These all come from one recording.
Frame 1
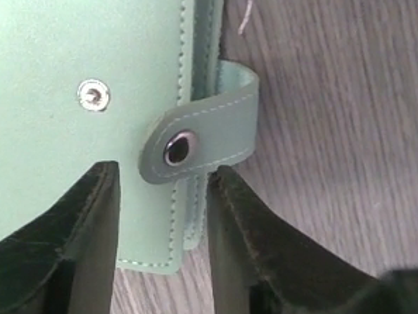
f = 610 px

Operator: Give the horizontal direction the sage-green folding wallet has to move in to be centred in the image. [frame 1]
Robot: right
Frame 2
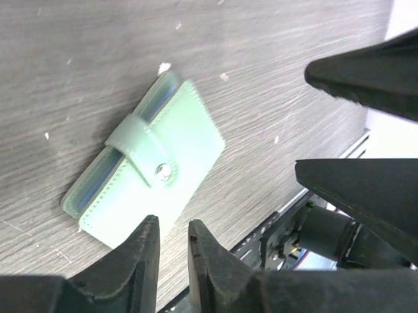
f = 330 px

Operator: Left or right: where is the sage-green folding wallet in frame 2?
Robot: left
